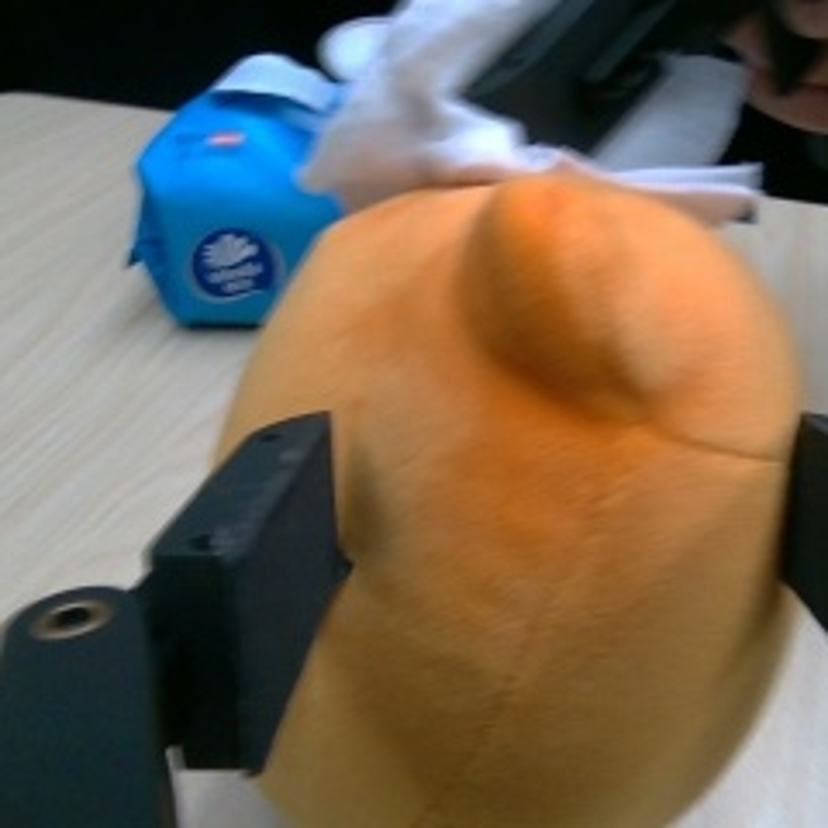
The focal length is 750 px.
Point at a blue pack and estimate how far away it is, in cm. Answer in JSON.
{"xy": [229, 225], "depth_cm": 27.5}
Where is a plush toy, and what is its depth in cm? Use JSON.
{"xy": [529, 332], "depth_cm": 8.3}
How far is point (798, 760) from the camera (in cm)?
17.8
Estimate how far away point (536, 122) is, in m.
0.124
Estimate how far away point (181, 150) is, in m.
0.275
